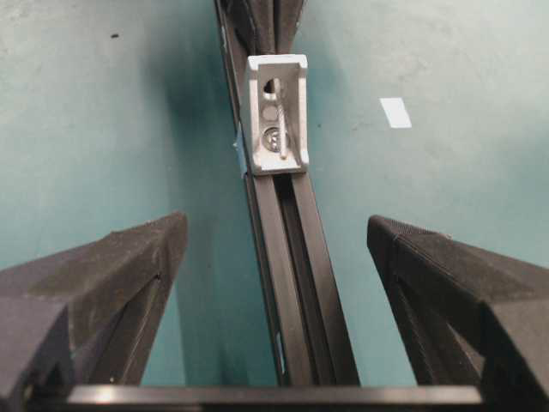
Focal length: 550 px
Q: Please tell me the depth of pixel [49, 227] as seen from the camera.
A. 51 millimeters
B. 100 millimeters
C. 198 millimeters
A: C
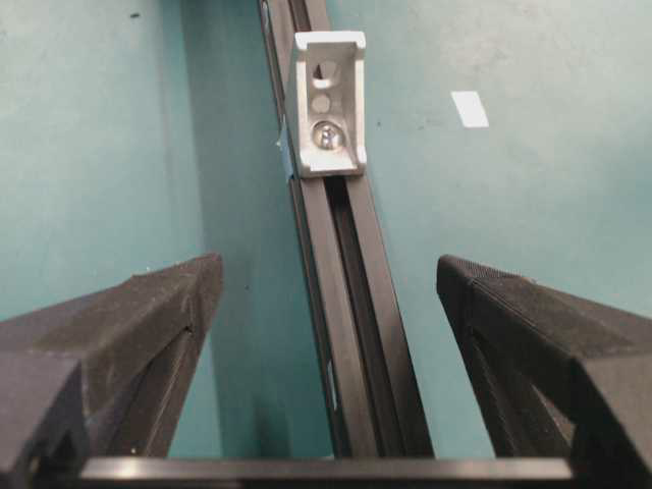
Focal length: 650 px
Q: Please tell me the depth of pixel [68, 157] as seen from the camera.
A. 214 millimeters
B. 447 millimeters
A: A
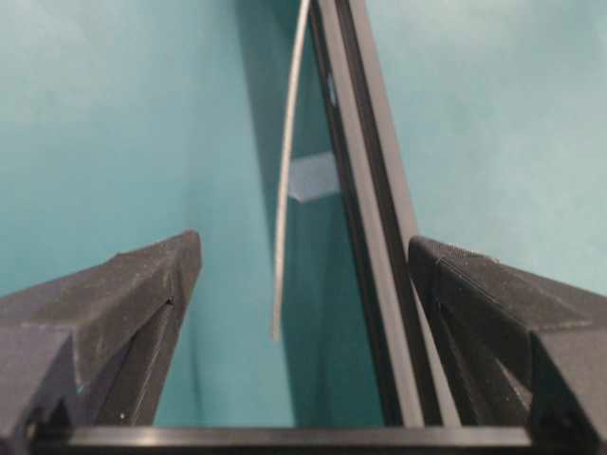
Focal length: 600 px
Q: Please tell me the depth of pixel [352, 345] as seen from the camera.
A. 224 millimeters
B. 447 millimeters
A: A
